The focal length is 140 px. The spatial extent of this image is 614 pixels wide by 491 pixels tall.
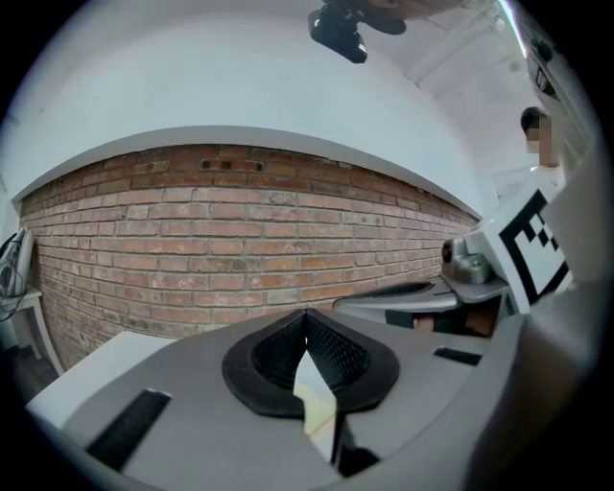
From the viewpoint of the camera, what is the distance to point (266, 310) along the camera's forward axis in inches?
18.29

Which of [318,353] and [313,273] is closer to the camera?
[318,353]

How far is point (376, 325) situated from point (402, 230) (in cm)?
78.2

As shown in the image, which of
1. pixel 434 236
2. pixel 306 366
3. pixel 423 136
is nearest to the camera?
pixel 306 366

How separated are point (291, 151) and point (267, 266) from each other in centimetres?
44.4

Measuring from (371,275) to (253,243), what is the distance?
1.677 feet

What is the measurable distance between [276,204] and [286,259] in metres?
0.195

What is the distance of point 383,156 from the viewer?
0.484 meters

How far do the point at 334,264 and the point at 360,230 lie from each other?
0.620 feet

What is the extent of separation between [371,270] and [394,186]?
0.482 metres

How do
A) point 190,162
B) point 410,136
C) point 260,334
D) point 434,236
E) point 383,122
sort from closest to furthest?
point 260,334, point 190,162, point 383,122, point 410,136, point 434,236

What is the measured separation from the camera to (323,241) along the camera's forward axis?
0.543 meters

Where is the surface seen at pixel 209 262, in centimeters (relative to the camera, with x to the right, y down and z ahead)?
(-31.5, 6.1, 41.4)

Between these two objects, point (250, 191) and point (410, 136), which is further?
point (410, 136)

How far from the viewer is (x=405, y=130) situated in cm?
55.6

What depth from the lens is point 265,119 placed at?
0.341 meters

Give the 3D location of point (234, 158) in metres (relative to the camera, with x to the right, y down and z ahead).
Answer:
(-0.260, -0.304, 0.444)

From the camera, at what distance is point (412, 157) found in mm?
556

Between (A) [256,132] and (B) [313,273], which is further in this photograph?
(B) [313,273]

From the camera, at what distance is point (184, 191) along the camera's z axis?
0.390 m

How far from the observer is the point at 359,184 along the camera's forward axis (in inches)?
23.99

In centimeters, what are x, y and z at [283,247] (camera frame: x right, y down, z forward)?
(-8.2, 1.6, 49.4)

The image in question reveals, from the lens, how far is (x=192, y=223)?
1.309ft
